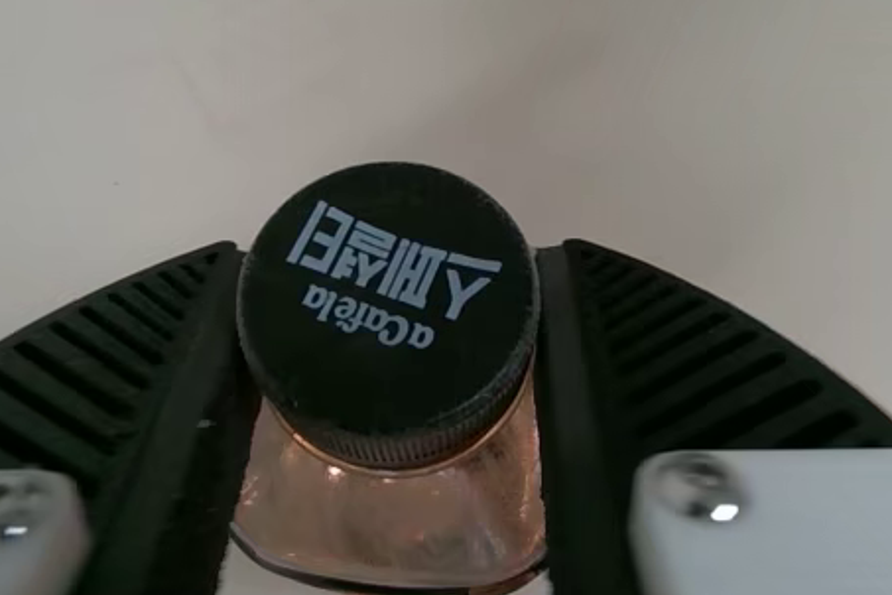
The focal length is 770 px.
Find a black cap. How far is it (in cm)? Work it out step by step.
Position in the image: (386, 304)
Opposite edges: (388, 164), (388, 467)
Apparent size = 467 - 164 = 303 px
Physical size ≈ 4.2 cm
Distance from the camera = focal length * physical size / apparent size = 770 * 4.2 / 303 = 10.7 cm
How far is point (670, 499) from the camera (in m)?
0.065
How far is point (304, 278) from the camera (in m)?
0.104
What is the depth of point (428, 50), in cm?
33.2
